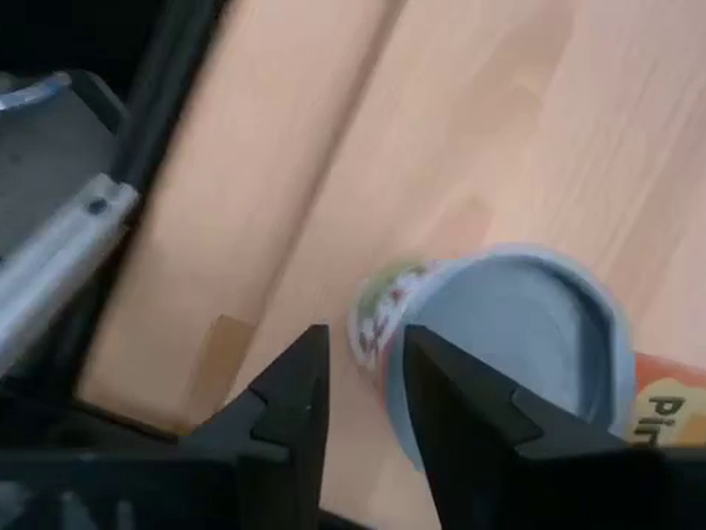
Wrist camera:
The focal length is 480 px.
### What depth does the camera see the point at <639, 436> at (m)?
0.144 m.

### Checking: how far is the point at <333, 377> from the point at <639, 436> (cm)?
10.8 cm.

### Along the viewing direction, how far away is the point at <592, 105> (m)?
0.213 m.

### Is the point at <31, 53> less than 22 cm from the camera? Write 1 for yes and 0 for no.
0

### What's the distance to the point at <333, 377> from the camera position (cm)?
19.9 cm.

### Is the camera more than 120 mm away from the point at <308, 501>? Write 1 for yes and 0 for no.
0

